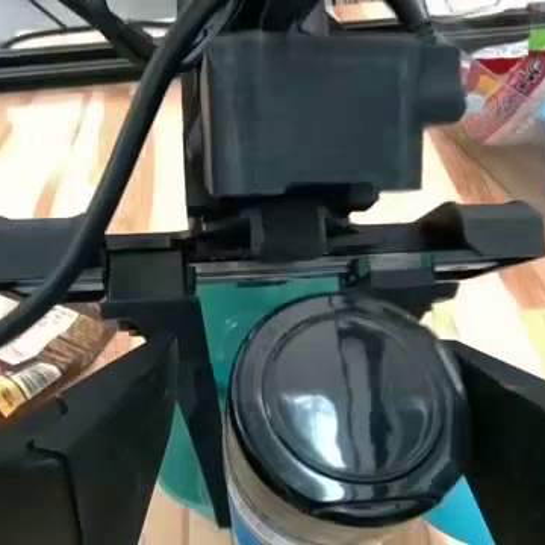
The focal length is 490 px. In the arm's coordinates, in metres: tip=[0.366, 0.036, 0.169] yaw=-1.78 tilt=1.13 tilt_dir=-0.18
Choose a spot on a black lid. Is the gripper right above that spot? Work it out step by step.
Black lid: pixel (350, 407)
Spot straight below the gripper: (308, 358)
Offset right in the image ≈ 0.005 m
Offset up in the image ≈ -0.020 m
Image right, in the arm's axes = (cos(yaw), sin(yaw)) = (cos(-1.78), sin(-1.78)) = (-0.208, -0.978)
Image up, in the arm's axes = (-sin(yaw), cos(yaw)) = (0.978, -0.208)
Move = offset right · image right + offset up · image up = 0.005 · (-0.208, -0.978) + (-0.020) · (0.978, -0.208) = (-0.021, -0.001) m
Target = tip + move = (0.366, 0.036) + (-0.021, -0.001) = (0.345, 0.035) m
Distance to move = √((-0.021)² + (-0.001)²) = 0.021 m
Lined up (within 0.02 m)? 0.021 ≥ 0.02, so no
